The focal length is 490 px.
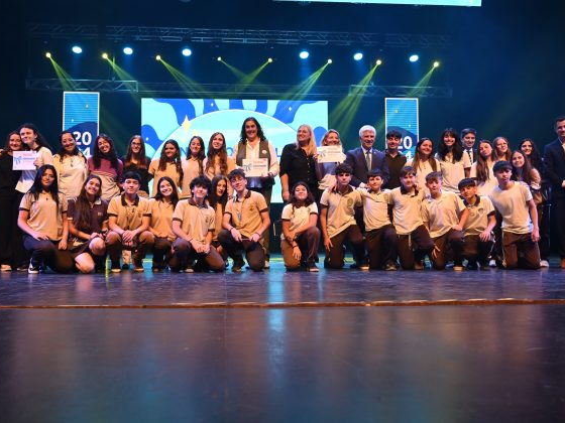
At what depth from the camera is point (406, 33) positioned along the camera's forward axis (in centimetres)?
922

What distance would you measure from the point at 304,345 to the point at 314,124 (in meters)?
8.04

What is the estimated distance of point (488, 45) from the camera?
942cm

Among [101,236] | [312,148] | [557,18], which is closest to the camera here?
[101,236]

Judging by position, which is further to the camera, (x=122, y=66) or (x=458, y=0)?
(x=122, y=66)

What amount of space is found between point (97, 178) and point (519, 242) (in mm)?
4275

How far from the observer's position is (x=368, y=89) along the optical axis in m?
9.46

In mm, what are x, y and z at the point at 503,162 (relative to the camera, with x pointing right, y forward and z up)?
(2233, 4988, 494)

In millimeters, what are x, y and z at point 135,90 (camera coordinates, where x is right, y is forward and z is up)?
(-2733, 8960, 2262)

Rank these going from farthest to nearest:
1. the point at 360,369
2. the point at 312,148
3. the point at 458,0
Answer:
the point at 458,0 → the point at 312,148 → the point at 360,369

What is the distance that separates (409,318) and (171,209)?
3293 mm

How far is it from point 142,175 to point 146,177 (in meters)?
0.15

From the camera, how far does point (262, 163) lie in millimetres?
5226

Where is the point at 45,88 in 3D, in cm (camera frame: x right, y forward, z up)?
(-429, 868, 224)

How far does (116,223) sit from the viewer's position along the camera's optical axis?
15.5ft

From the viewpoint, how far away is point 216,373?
1.34 metres

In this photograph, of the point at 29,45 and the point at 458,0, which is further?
the point at 29,45

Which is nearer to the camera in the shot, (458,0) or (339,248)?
(339,248)

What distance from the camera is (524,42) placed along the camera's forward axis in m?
9.09

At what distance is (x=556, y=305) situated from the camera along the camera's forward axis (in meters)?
2.49

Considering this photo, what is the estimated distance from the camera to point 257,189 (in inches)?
211

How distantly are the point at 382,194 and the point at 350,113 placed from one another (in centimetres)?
486

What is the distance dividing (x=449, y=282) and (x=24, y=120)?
8.38 m
